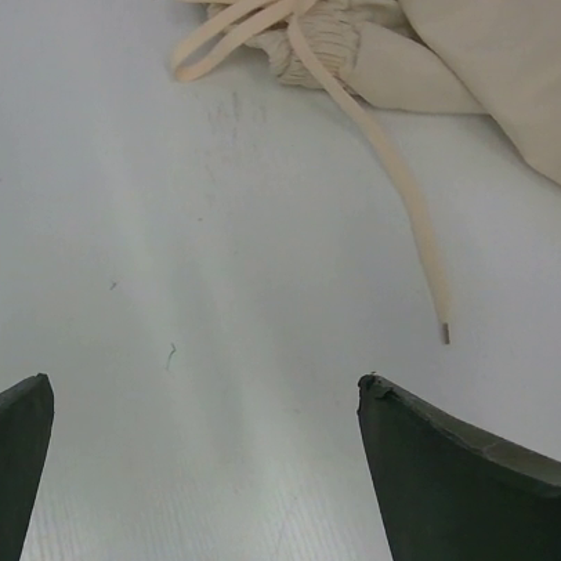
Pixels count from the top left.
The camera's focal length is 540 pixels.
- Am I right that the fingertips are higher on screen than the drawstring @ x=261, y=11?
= no
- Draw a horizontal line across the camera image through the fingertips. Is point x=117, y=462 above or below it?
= below
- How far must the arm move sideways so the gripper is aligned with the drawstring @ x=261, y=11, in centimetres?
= right: 3.5
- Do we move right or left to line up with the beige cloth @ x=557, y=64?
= right
